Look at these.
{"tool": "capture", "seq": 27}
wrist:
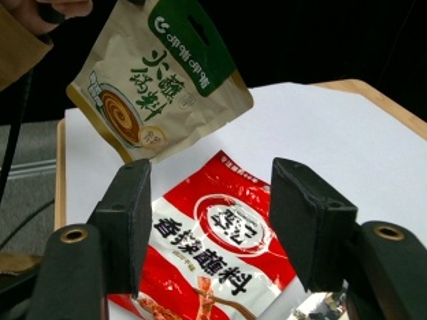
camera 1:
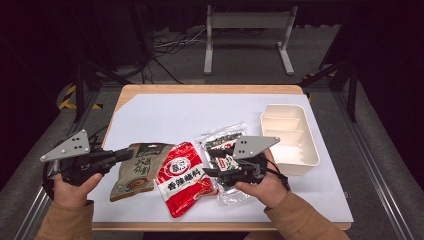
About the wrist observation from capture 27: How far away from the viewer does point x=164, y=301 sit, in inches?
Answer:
~8.8 inches
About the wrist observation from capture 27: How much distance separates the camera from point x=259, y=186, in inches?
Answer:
~14.1 inches
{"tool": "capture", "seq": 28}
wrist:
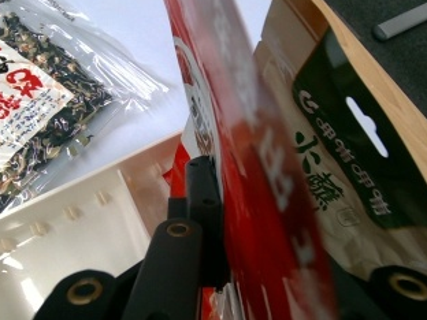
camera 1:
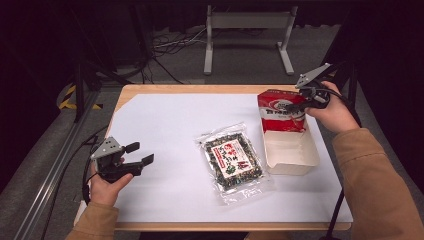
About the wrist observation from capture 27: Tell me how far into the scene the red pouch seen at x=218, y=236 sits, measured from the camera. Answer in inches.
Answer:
~12.0 inches
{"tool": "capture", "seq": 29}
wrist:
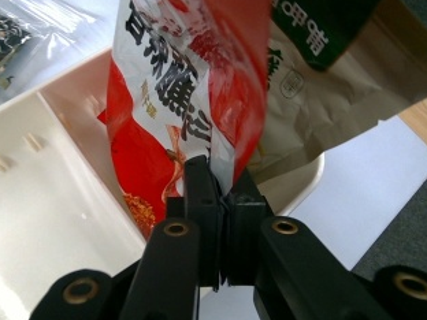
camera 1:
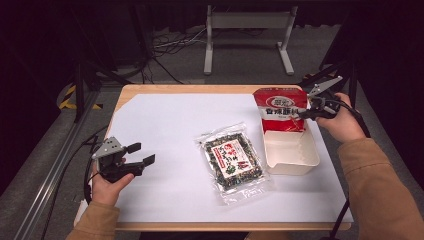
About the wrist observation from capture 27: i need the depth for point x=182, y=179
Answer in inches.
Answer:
~14.1 inches
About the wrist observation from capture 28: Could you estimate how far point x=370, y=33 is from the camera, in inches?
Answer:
~49.9 inches
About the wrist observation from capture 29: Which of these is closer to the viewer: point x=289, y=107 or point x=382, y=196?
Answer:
point x=289, y=107
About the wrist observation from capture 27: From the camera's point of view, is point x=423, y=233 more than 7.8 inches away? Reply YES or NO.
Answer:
YES
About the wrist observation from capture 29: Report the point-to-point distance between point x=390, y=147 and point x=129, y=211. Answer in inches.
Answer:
~9.3 inches
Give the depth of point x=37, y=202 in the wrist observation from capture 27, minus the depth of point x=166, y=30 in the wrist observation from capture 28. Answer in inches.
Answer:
31.3 inches
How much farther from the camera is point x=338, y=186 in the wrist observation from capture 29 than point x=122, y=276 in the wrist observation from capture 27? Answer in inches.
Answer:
7.4 inches
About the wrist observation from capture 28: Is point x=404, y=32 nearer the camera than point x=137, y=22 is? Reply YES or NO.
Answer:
NO
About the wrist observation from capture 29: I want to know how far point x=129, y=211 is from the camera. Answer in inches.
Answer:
~8.1 inches
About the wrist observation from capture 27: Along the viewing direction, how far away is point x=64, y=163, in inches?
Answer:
~14.6 inches
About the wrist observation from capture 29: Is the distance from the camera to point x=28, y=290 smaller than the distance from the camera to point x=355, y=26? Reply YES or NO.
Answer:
NO
